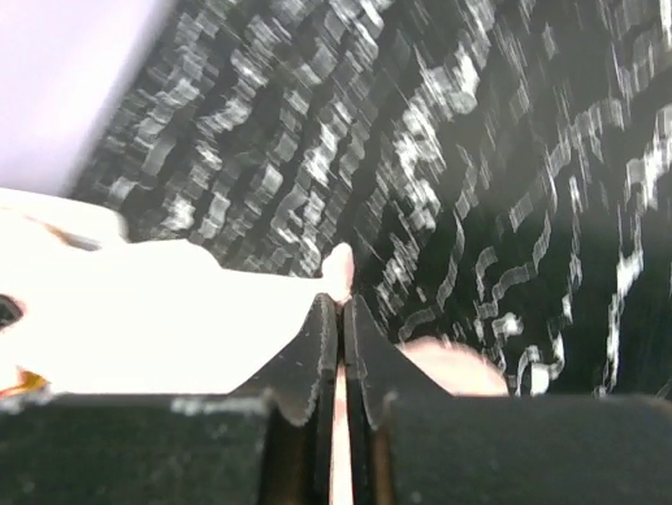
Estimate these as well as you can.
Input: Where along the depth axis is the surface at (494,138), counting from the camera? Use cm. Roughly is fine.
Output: Approximately 49 centimeters.
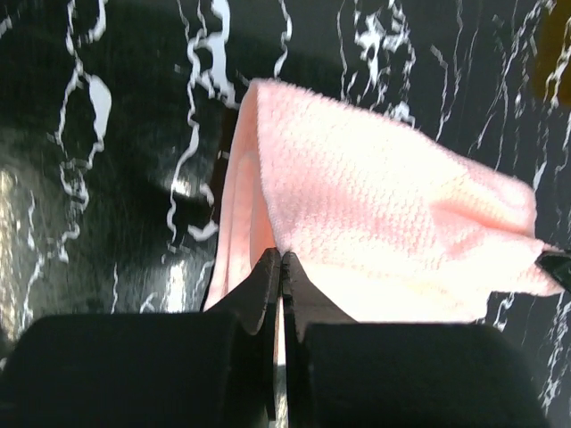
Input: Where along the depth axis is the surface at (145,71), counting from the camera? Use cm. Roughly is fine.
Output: Approximately 16 centimeters.
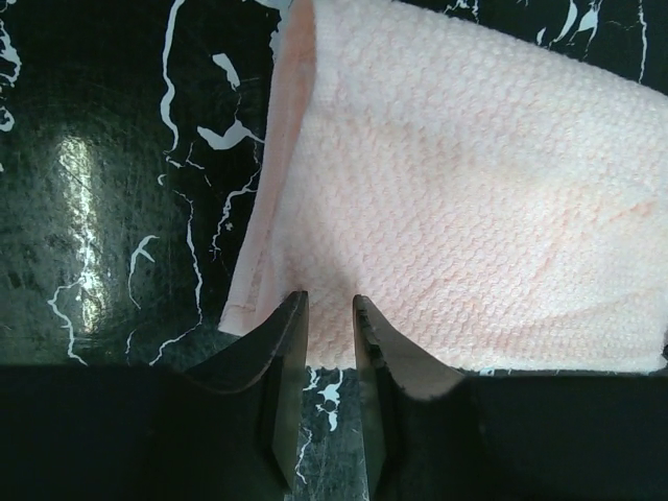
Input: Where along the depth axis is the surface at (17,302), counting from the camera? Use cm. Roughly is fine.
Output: Approximately 13 centimeters.
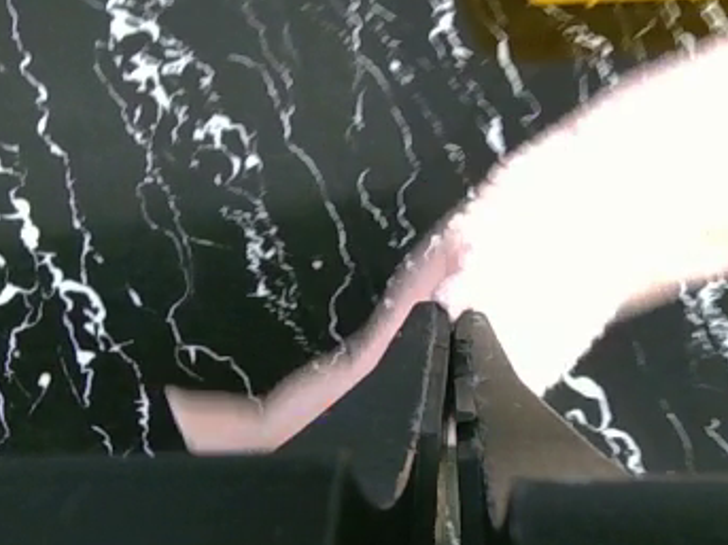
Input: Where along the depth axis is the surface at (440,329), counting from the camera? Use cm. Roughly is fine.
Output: Approximately 13 centimeters.
